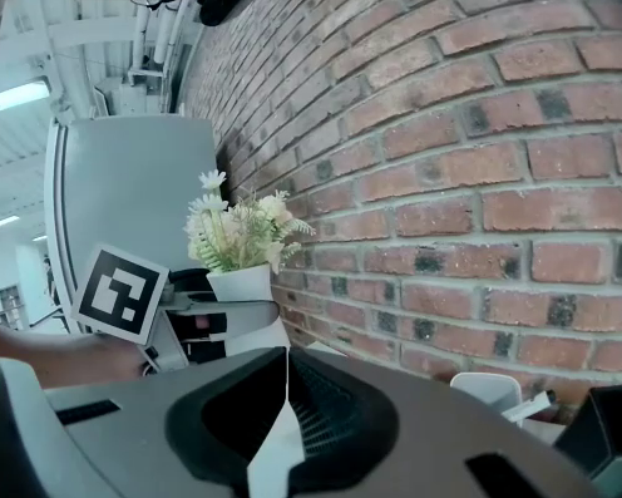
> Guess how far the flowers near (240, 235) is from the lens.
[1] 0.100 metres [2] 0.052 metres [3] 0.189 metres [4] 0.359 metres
3
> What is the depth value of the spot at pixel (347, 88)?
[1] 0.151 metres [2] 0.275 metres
2
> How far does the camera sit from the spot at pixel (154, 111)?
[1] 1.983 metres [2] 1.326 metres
2
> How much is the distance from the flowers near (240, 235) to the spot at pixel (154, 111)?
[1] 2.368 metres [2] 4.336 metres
1
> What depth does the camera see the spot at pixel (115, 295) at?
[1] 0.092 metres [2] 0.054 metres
1
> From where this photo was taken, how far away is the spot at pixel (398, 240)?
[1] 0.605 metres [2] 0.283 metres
2
